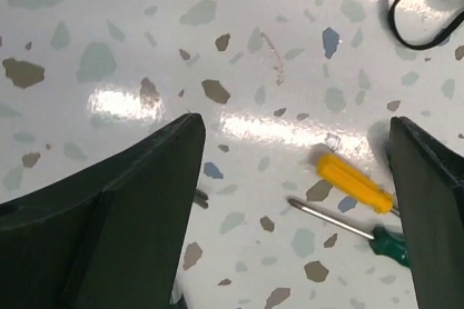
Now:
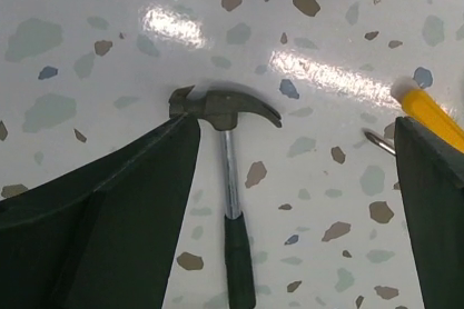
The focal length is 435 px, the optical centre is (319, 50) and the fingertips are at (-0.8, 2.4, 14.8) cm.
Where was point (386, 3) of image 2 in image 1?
[288, 83]
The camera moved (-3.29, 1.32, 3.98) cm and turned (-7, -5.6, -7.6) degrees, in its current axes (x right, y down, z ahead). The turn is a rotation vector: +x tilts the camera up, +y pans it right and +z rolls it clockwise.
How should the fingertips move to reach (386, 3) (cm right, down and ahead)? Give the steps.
In image 1: (288, 83)
Lens distortion: small
With the camera's turn undone = (288, 83) rotated by (7, 5.6, 7.6) degrees = (330, 28)
Parallax in x = 330 - 386 = -56 px
Pixels from centre = 330 - 319 = 11 px
Depth = (focal length * move right - pixels from centre * move ahead) / parallax = (435 * (-3.29) - 11 * 3.98) / (-56) = (-1431.15 - 43.78) / (-56) = -1474.93 / (-56) = 26.3 cm
Right of the camera = (x - centre x) * depth / focal length = (386 - 319) * 26.3 / 435 = 4.1 cm
Down from the camera = (y - centre y) * depth / focal length = (3 - 50) * 26.3 / 435 = -2.8 cm
From the fingertips = (right, down, depth) - fingertips = (4.1, -2.8, 26.3) - (-0.8, 2.4, 14.8) = (4.9, -5.2, 11.5) cm
Would closing now pinch that exact spot? no
